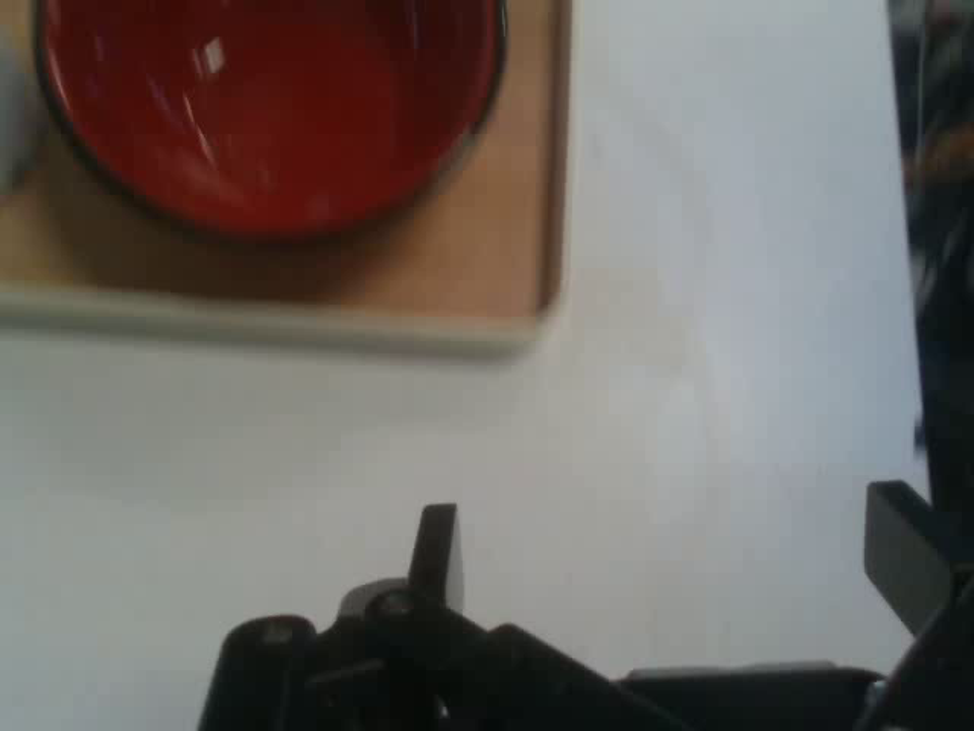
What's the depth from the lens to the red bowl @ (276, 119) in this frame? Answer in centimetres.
35.5
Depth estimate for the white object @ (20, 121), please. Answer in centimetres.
33.9
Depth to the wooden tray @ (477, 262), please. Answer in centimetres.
36.2
